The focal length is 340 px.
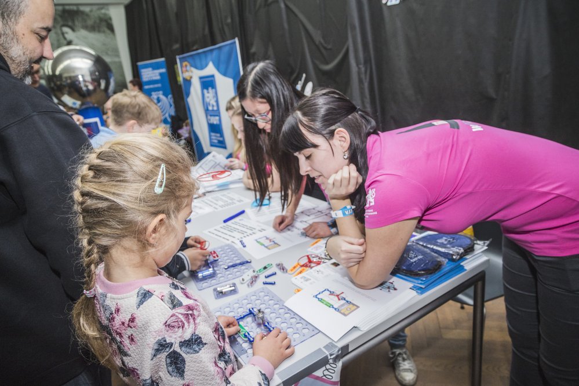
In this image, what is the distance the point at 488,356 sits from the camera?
66.5 inches

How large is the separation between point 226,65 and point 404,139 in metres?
3.18

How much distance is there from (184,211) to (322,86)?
2.05 metres

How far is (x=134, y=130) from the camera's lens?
2041 mm

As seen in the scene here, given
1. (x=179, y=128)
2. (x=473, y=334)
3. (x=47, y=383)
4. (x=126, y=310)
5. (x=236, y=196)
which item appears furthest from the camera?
(x=179, y=128)

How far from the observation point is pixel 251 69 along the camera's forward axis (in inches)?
61.9

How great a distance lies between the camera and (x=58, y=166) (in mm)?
777

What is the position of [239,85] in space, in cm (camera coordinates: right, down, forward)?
(-24, -51, 161)

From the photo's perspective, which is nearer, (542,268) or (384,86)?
(542,268)

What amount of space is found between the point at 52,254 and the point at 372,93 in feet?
6.36

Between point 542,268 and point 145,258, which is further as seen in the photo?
point 542,268

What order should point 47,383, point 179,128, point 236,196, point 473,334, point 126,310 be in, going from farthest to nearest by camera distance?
point 179,128 > point 236,196 > point 473,334 > point 47,383 > point 126,310

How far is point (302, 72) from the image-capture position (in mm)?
2742

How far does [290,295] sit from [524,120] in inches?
53.3

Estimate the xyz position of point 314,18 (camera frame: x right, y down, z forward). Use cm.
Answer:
(19, -130, 252)

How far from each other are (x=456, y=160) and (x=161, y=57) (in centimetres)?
531

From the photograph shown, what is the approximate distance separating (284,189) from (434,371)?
1.15 meters

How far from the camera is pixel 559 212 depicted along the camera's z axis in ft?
2.91

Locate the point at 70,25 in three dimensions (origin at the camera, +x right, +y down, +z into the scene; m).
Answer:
(-3.56, -2.72, 5.49)

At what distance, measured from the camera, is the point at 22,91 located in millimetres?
773

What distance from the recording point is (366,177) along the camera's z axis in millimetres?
1021

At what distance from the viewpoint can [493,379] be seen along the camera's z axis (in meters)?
1.56

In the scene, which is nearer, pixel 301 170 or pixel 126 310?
pixel 126 310
